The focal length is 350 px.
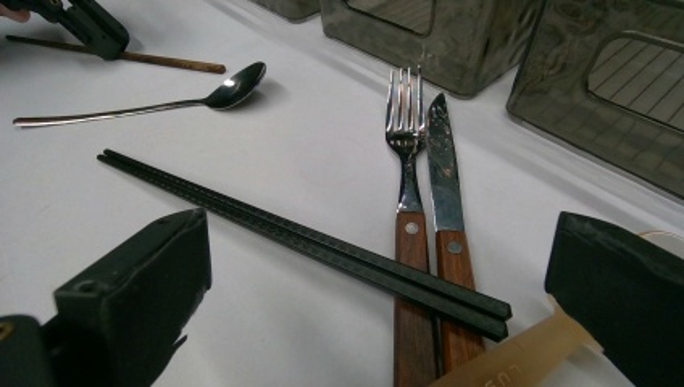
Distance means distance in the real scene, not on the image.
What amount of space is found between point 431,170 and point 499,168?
3.6 cm

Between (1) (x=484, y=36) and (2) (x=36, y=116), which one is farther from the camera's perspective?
(2) (x=36, y=116)

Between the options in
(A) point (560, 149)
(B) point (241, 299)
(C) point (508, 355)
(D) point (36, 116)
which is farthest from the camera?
(D) point (36, 116)

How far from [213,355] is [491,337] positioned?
4.04 inches

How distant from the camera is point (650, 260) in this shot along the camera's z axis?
0.211 feet

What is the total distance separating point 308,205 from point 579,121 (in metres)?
0.14

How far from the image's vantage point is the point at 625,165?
0.564ft

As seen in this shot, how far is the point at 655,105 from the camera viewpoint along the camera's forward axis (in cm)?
20.6

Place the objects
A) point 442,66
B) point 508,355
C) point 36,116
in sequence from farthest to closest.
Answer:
1. point 36,116
2. point 442,66
3. point 508,355

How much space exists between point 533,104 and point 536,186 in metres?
0.05

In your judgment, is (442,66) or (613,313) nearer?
(613,313)

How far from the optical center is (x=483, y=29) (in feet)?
0.63

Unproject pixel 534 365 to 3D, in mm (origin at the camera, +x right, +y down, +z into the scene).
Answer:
(58, 52, 105)

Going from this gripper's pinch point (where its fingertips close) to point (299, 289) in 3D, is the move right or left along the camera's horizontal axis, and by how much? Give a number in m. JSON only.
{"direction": "left", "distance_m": 0.027}

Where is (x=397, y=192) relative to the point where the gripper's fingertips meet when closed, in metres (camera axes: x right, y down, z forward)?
(0.020, -0.007, 0.067)

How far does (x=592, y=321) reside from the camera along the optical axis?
2.96 inches

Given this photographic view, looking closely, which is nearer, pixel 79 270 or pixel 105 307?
pixel 105 307

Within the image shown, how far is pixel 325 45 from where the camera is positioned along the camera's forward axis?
286 millimetres

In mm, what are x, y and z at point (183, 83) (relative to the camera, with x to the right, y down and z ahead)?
(-122, -85, 269)

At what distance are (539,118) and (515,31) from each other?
2.37 inches

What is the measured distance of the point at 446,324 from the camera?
125 mm

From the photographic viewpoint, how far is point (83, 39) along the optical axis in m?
0.29

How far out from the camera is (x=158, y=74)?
281mm

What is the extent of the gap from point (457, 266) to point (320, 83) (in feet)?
0.55

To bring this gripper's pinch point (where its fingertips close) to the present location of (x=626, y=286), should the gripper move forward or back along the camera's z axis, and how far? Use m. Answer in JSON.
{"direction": "back", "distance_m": 0.045}

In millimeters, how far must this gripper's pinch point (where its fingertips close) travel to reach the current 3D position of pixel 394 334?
49

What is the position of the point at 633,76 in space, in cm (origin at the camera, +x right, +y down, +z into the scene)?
(18.8, -7.6, 22.5)
